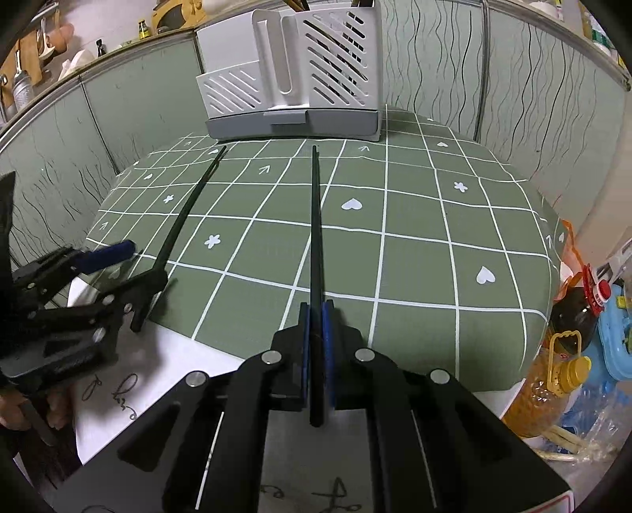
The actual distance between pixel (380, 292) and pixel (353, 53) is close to twenty-three centimetres.
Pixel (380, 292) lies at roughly thirteen centimetres from the camera.
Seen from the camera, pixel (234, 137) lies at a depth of thirty centimetres.
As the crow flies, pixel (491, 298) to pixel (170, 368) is twenty centimetres.
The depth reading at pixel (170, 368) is eleven centimetres.
